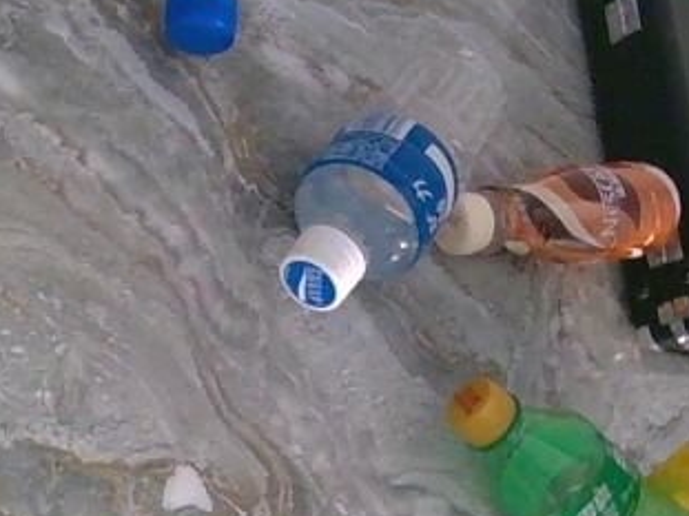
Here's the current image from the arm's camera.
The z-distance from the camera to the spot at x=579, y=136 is 609 millimetres.
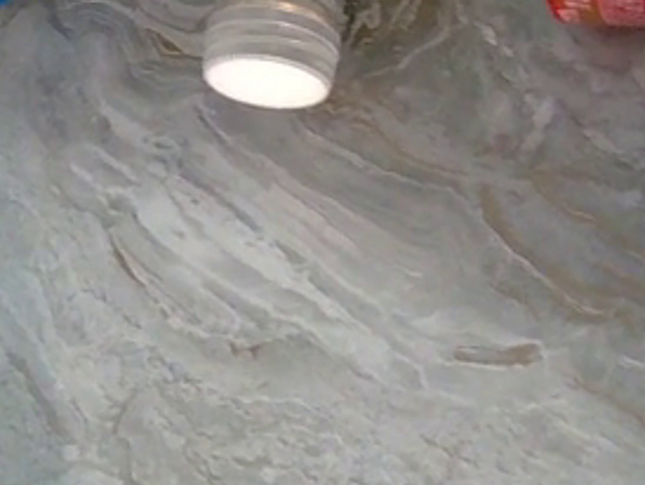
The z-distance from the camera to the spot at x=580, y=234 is 257 millimetres.
